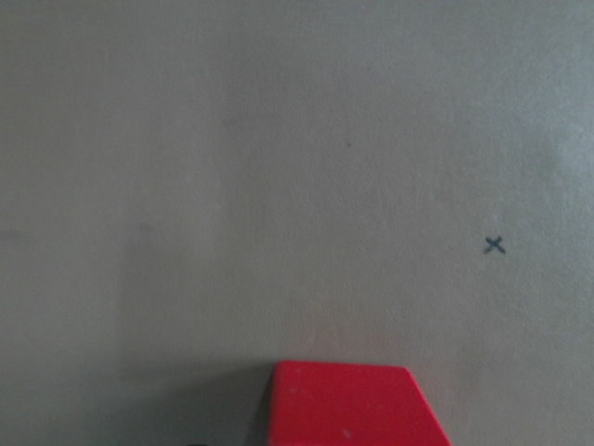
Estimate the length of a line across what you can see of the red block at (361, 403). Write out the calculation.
True span ~ 4.9 cm
Opposite edges: (272, 403), (427, 403)
Span in pixels = 427 - 272 = 155 px
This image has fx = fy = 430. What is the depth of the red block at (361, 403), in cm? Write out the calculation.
Depth = focal length * true span / span in pixels = 430 * 4.9 / 155 = 13.6 cm
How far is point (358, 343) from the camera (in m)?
0.162
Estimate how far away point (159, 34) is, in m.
0.148
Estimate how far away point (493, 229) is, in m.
0.157
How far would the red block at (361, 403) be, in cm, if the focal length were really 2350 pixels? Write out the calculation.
Depth = focal length * true span / span in pixels = 2350 * 4.9 / 155 = 74.3 cm
